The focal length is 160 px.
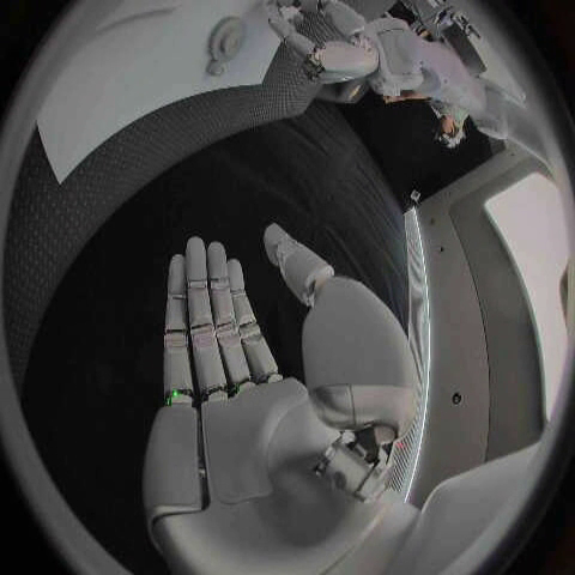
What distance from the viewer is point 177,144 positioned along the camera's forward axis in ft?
0.696

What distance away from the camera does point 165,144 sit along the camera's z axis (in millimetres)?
188
